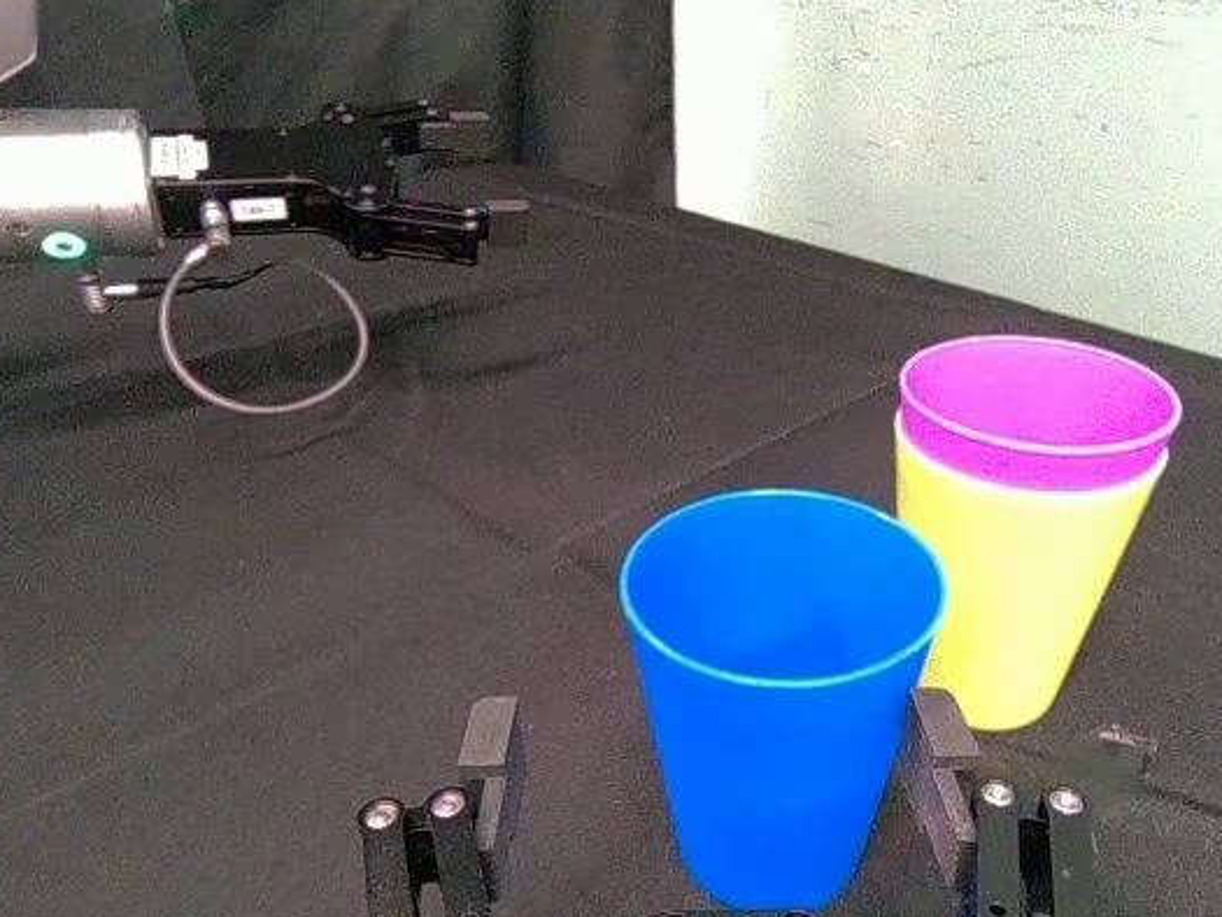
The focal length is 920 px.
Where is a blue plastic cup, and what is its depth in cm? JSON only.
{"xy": [780, 610], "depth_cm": 22.2}
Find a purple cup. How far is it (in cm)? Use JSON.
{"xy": [1025, 413], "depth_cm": 25.1}
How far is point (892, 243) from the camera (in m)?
0.893
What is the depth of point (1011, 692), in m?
0.241
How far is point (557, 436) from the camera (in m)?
0.407
